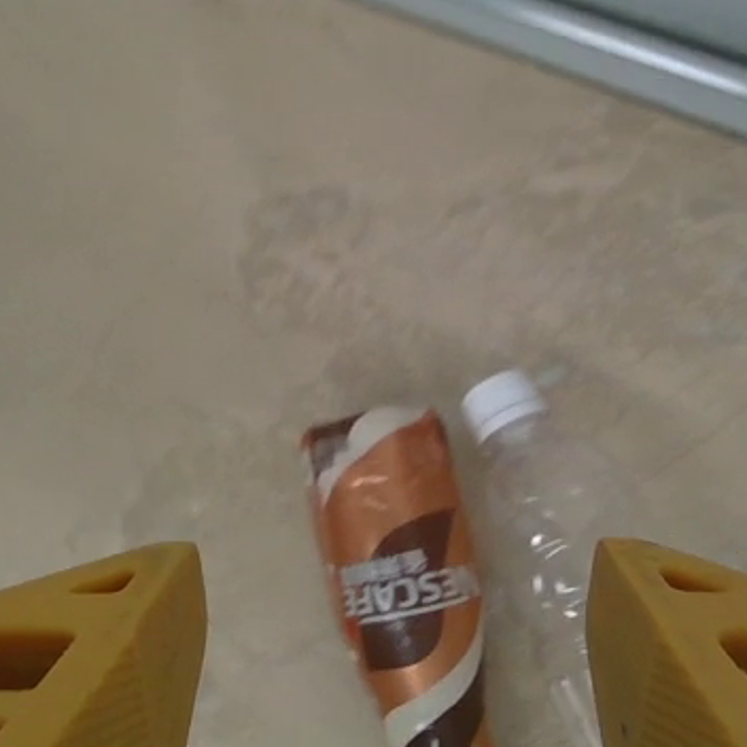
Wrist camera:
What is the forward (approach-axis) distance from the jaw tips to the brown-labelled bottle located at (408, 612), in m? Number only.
0.137
